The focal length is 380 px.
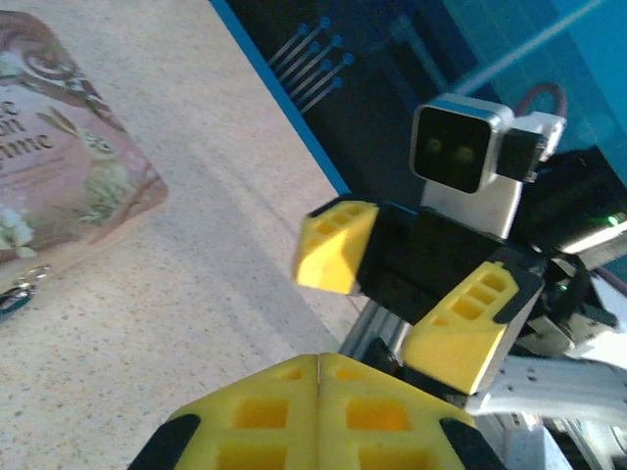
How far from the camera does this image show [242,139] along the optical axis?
56.4 cm

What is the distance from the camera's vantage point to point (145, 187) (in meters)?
0.304

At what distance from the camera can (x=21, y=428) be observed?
25.5 centimetres

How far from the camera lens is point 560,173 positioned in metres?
0.239

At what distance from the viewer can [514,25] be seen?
21.33 inches

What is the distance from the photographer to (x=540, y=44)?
1.760ft

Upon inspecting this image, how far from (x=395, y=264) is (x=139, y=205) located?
0.198 metres

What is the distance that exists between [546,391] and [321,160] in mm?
504

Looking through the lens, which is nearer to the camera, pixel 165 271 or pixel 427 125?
pixel 427 125

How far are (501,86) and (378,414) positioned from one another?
24.95 inches

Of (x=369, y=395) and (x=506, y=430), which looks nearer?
(x=369, y=395)

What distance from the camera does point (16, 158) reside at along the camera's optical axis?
0.798ft

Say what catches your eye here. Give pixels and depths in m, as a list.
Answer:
- pink illustrated tin box (59, 166): 0.260 m

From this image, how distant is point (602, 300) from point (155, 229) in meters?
0.413

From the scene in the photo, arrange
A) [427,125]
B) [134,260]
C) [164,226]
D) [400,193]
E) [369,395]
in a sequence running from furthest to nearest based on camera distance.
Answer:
[400,193]
[164,226]
[134,260]
[427,125]
[369,395]

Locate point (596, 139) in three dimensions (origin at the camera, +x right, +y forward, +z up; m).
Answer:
(0.411, 0.548, 0.138)

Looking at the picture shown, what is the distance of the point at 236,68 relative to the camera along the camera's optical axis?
631 millimetres

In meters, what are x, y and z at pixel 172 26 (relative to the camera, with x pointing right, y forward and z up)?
(-0.207, 0.555, 0.305)
